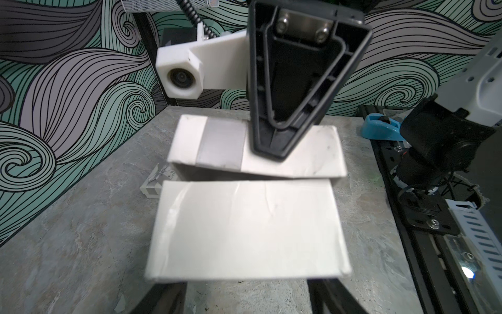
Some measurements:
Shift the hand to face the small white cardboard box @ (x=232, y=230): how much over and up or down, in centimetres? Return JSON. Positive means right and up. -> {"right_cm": -0.5, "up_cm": 3.9}
